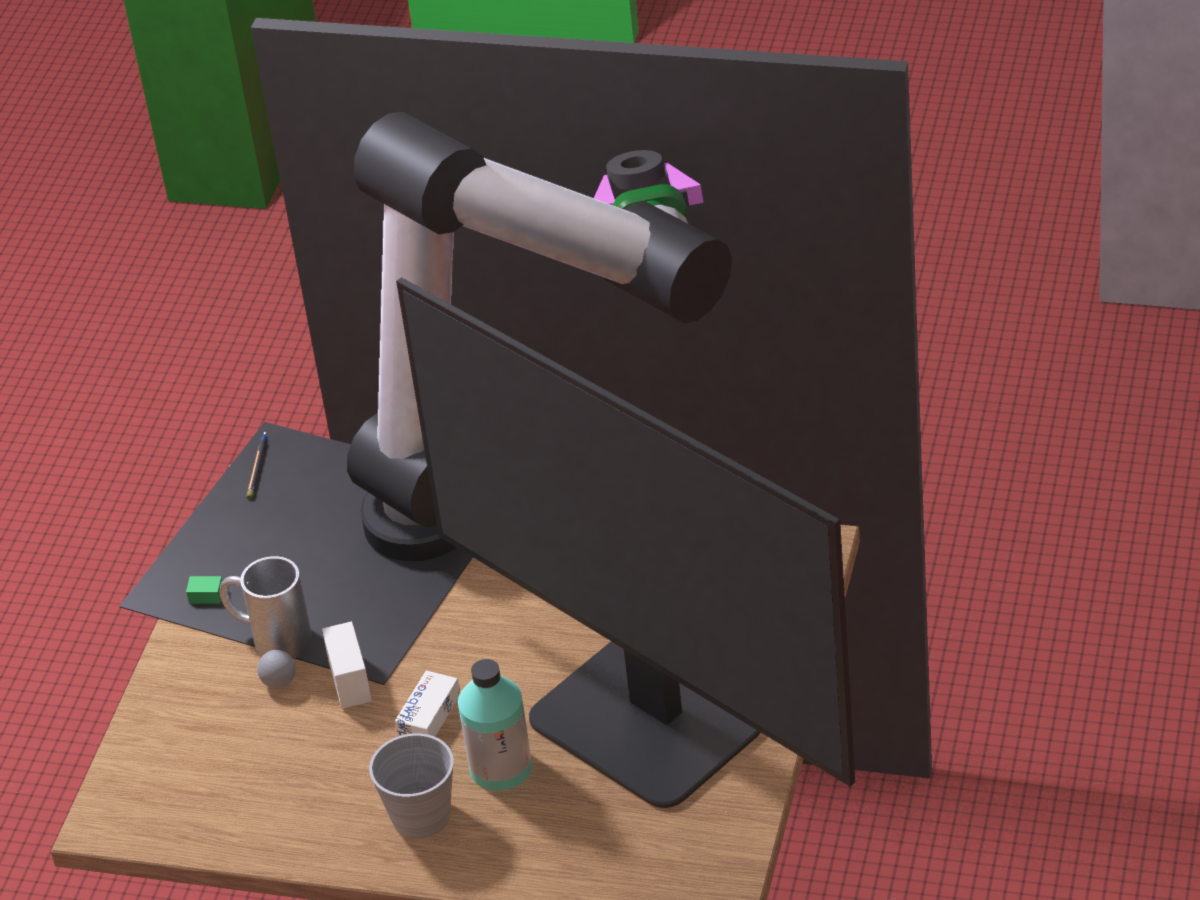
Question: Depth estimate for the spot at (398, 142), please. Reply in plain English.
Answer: It's 11.9 ft away.

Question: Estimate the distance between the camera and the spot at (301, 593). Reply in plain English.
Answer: About 12.3 ft.

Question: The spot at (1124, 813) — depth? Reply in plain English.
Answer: The depth is 14.9 ft.

